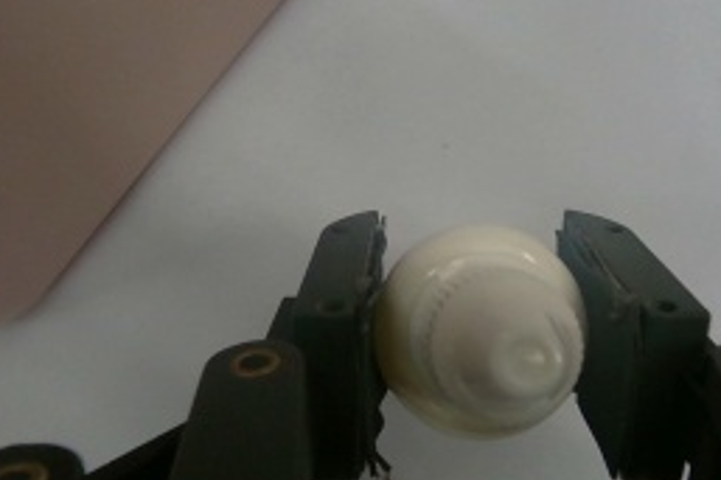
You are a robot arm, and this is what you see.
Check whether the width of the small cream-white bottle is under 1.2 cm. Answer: No
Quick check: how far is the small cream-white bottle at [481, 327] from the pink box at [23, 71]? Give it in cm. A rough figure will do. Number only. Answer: 8
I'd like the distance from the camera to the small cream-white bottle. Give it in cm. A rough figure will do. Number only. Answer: 8
